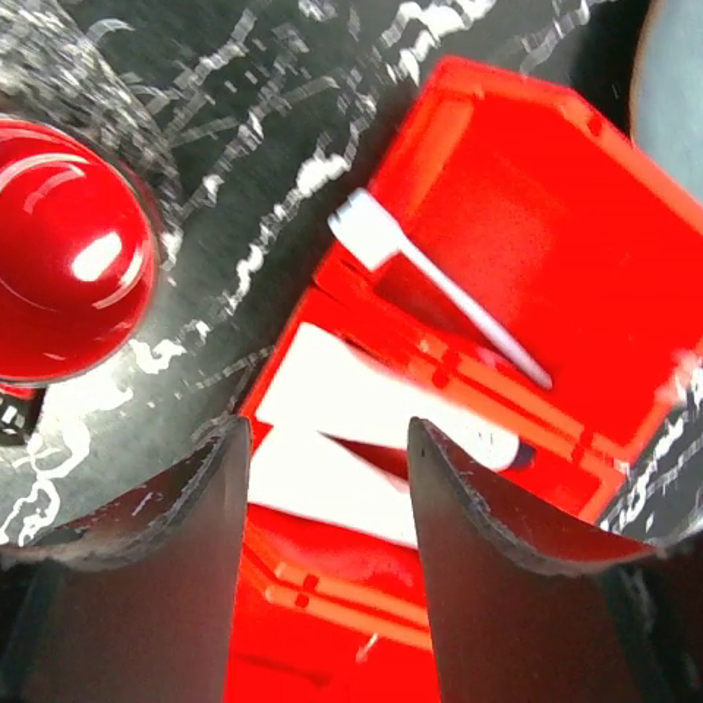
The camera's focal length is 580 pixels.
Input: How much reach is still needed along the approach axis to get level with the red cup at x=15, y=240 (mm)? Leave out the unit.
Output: 117
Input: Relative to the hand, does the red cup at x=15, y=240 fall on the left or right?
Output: left
